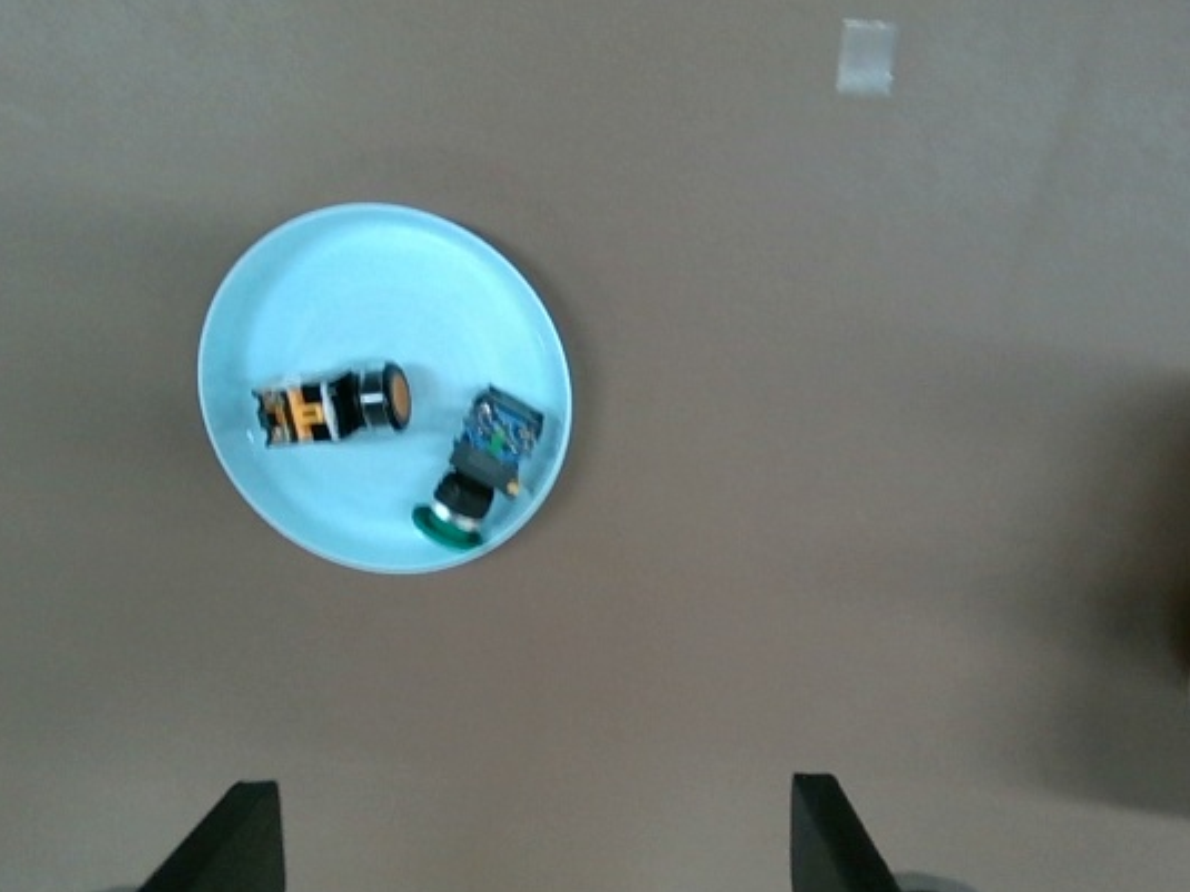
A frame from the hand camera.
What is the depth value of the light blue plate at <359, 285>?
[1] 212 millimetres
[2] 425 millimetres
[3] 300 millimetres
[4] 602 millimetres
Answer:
[2]
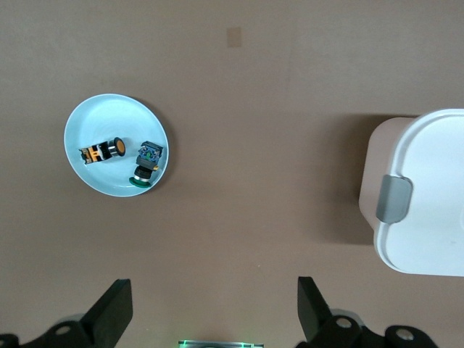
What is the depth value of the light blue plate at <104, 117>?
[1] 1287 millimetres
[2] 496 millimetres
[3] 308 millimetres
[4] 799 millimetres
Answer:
[2]
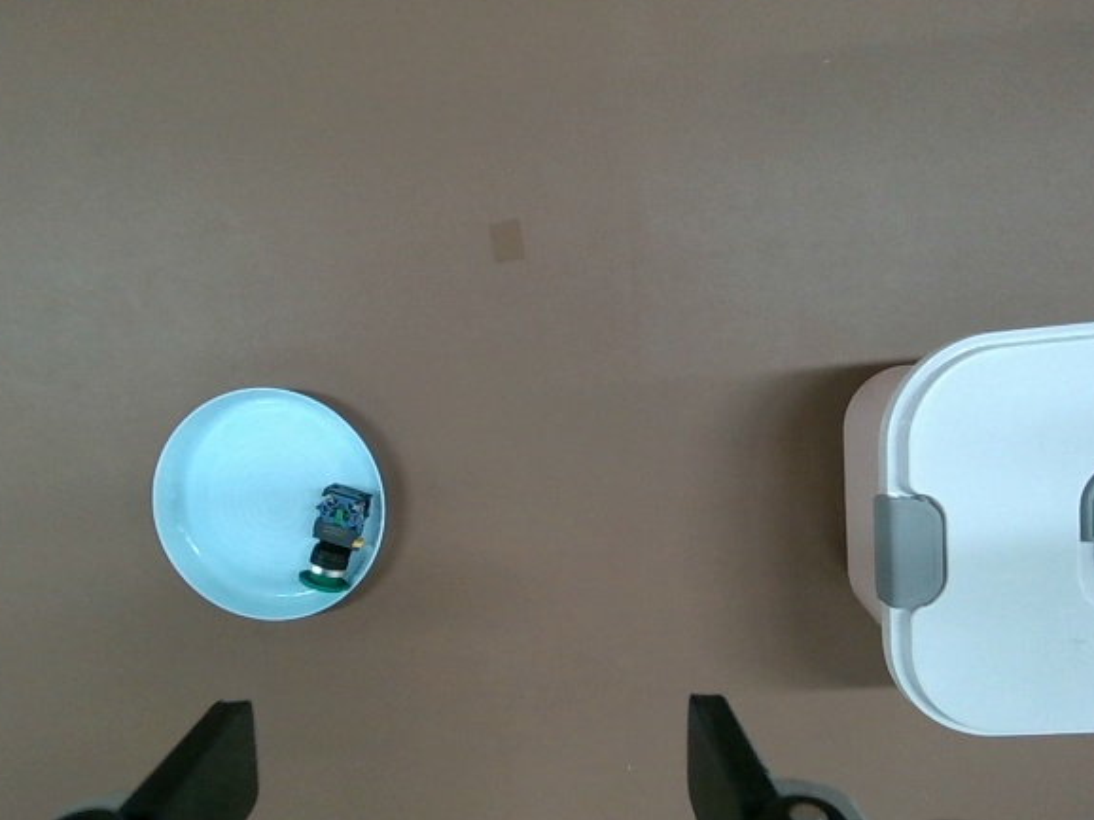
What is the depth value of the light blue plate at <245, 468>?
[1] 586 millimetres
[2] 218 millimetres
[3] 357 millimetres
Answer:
[1]
